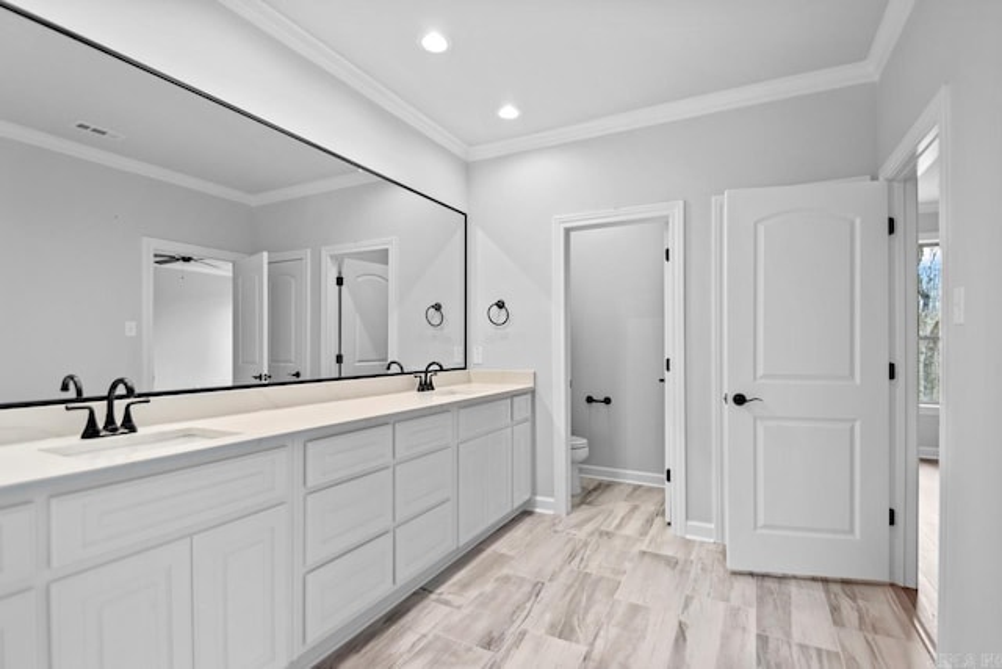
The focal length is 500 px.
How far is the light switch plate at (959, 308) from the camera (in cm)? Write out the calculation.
Edge pixels: (959, 286), (959, 325)
Real size ≈ 12.3 cm
Apparent size = 325 − 286 = 39 px
Distance = focal length × real size / apparent size = 500 × 12.3 / 39 = 157.7 cm
